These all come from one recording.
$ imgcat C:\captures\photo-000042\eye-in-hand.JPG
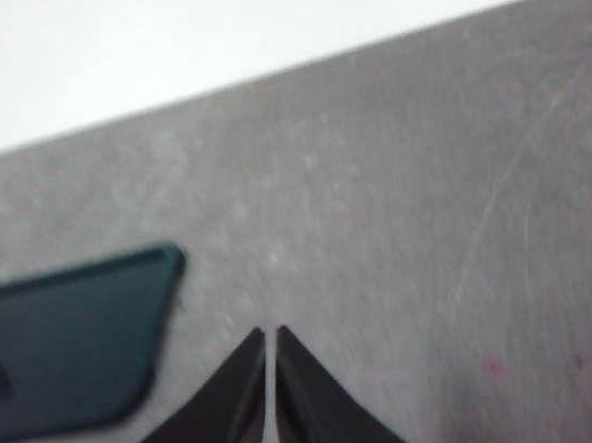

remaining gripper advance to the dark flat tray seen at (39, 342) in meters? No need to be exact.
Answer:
0.20
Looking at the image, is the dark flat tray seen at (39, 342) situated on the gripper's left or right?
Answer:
left
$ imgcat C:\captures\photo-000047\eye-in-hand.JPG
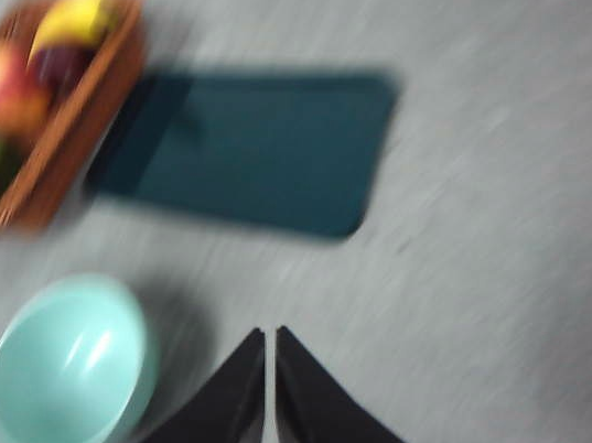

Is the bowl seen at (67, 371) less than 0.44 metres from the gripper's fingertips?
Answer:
yes
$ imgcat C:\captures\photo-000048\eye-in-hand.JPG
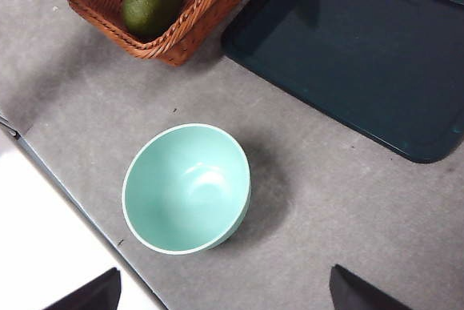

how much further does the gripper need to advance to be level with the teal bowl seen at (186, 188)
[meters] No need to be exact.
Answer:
0.24
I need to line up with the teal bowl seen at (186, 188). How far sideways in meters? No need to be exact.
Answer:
left 0.04
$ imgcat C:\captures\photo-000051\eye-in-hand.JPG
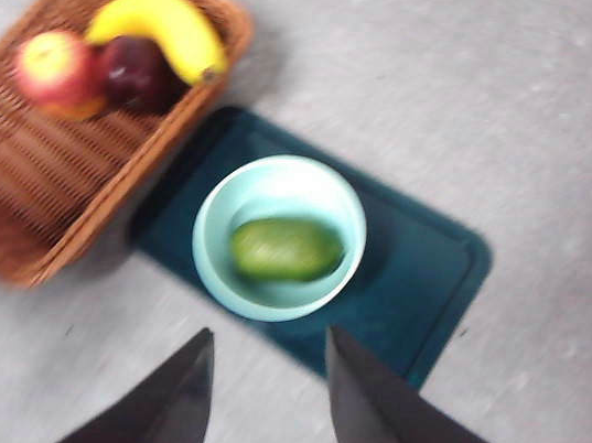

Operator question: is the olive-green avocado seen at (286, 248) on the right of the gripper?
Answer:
yes
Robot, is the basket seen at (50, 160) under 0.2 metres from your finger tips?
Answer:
no
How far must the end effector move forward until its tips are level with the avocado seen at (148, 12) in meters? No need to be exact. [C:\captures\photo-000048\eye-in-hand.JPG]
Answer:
0.35
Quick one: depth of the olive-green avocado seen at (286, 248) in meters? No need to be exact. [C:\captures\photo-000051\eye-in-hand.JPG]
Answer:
0.35
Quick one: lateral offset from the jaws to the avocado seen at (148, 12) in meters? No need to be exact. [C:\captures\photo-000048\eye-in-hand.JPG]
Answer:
left 0.09
